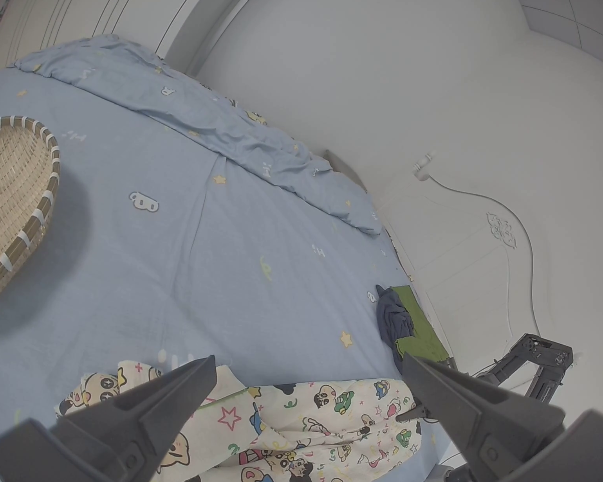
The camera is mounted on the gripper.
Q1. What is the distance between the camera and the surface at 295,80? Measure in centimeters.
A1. 122.0cm

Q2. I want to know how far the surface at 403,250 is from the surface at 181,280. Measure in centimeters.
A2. 118.1cm

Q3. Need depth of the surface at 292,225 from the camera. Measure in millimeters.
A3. 536mm

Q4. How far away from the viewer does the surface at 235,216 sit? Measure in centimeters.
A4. 41.2cm

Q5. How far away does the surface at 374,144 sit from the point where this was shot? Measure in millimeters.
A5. 1650mm

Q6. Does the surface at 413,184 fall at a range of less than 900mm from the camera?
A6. no

